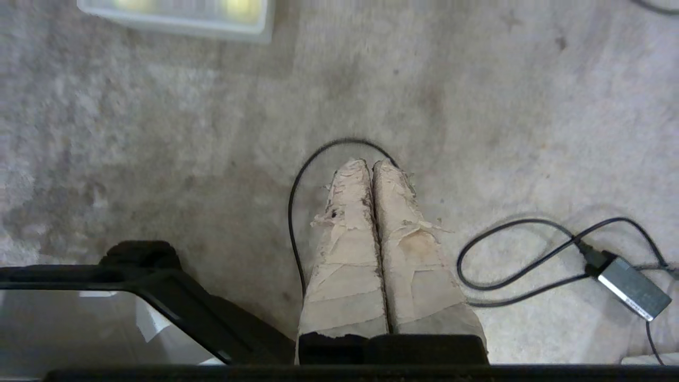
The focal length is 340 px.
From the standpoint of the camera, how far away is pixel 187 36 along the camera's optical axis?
54.7 centimetres

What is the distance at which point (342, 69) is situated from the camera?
53.7 cm

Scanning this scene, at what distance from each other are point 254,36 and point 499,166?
1.365 feet

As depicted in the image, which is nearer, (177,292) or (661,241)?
(177,292)

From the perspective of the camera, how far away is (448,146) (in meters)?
0.54

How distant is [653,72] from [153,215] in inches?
32.41

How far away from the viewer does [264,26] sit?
0.47m

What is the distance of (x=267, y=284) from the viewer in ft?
1.85

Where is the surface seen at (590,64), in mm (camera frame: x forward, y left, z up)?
(519, -383, 197)

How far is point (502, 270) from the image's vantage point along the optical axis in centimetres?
54.2

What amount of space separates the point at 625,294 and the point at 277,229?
543mm

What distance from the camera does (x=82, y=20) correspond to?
0.55 m

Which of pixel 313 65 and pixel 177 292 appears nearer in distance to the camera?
pixel 177 292

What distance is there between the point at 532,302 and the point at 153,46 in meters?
0.74

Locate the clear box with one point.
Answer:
(175, 24)

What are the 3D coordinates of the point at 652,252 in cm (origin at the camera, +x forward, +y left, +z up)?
(53.8, -49.6, -9.6)

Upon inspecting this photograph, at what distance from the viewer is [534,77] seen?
1.714ft
